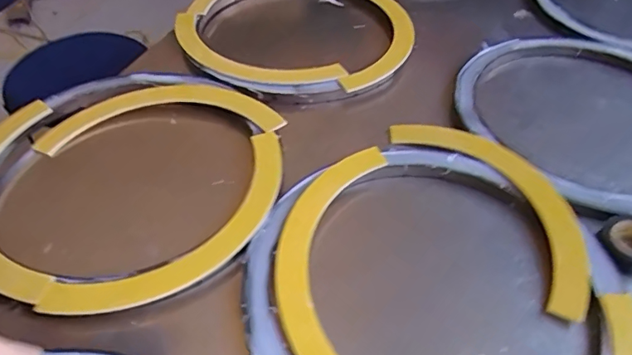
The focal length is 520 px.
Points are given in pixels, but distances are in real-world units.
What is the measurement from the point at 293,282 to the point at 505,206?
243mm

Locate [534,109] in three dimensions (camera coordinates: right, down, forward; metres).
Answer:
(0.284, -0.089, 0.673)

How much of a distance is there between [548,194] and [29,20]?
2.272 m

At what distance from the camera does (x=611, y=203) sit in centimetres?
53.7

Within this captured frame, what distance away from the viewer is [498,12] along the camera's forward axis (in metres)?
0.836

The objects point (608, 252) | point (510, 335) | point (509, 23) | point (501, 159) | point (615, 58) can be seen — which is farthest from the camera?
point (509, 23)

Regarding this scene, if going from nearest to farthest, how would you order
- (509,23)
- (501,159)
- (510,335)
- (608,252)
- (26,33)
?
(510,335) < (608,252) < (501,159) < (509,23) < (26,33)

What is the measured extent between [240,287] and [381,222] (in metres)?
0.169

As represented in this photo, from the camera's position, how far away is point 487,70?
2.343 feet

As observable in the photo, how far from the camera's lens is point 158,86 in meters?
0.650

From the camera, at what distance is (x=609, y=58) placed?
734mm

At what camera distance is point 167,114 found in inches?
25.34

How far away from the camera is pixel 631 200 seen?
1.758ft

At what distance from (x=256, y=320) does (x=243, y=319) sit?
0.044 feet

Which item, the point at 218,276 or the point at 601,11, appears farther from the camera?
the point at 601,11

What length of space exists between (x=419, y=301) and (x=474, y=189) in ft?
0.507

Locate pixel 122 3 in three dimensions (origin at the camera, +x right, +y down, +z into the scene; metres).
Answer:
(-0.903, -0.811, 2.417)

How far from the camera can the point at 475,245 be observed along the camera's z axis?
1.730 feet

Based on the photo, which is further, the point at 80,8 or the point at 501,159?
the point at 80,8

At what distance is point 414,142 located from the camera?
23.94 inches

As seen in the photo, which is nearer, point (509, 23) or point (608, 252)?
point (608, 252)

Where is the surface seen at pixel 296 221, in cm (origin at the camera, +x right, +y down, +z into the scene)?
(-1.9, 4.4, 51.3)

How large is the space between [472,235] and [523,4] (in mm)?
492
